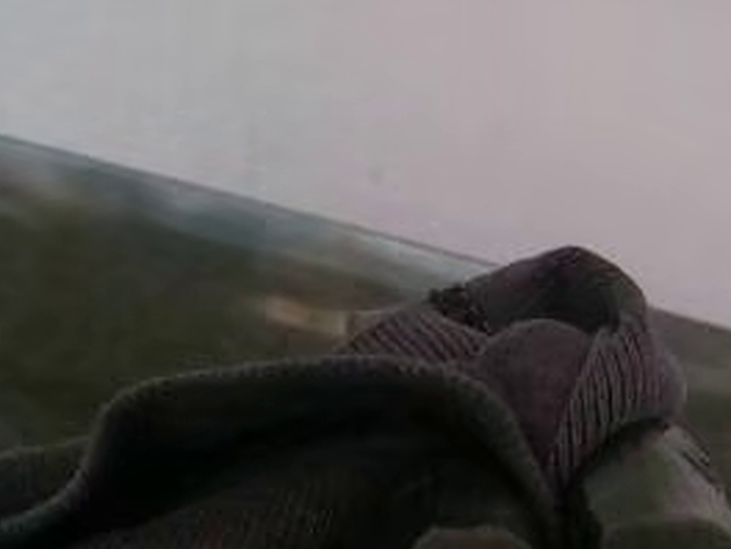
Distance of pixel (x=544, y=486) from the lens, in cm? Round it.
8 centimetres
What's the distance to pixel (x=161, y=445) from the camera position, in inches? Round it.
4 inches
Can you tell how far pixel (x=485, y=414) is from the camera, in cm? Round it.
8 centimetres
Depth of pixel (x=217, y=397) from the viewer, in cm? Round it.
9 centimetres
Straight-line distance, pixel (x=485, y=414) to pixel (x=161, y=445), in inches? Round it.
1 inch
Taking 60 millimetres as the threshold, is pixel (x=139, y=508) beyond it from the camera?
yes
